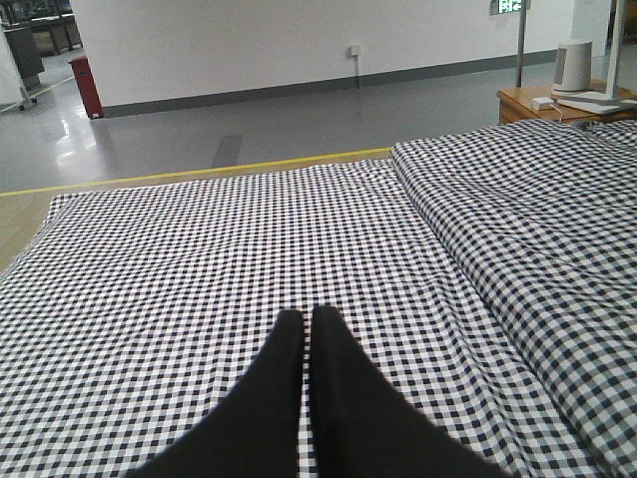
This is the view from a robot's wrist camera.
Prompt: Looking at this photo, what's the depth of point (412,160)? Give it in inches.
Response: Around 51.8 in

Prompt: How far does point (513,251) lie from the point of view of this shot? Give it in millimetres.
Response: Around 839 mm

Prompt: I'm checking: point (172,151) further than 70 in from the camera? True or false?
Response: True

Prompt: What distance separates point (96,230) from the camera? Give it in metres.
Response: Around 1.298 m

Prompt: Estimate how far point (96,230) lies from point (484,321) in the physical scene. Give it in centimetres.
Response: Around 99.6 cm

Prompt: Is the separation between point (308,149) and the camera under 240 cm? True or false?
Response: False

